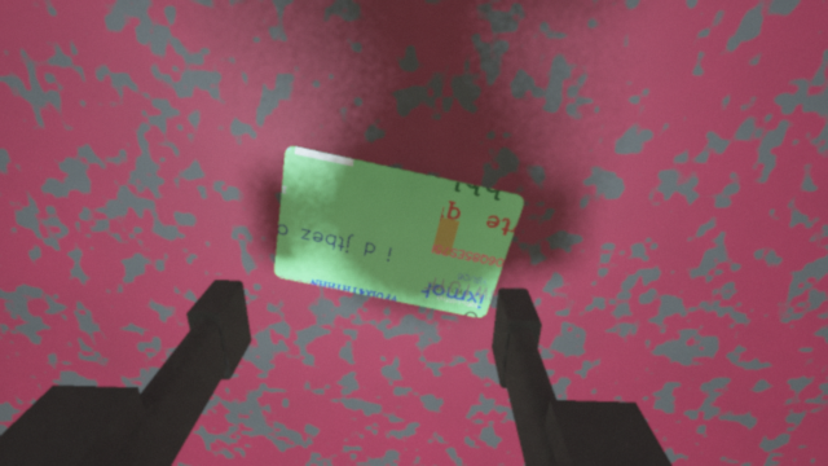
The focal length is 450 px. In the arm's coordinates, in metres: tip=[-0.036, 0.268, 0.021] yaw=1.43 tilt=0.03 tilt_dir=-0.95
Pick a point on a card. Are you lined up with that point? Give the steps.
Card: at (392, 232)
Spot straight below the gripper: (385, 248)
Offset right in the image: about 0.003 m
Offset up in the image: about 0.007 m
Image right, in the arm's axes = (cos(yaw), sin(yaw)) = (cos(1.43), sin(1.43)) = (0.140, 0.990)
Image up, in the arm's axes = (-sin(yaw), cos(yaw)) = (-0.990, 0.140)
Move = offset right * image right + offset up * image up = 0.003 * (0.140, 0.990) + 0.007 * (-0.990, 0.140) = (-0.007, 0.004) m
Target = tip + move = (-0.036, 0.268) + (-0.007, 0.004) = (-0.043, 0.272) m
Length of the move = sqrt((-0.007)^2 + 0.004^2) = 0.008 m
Lined up (within 0.02 m)? 0.008 < 0.02, so yes
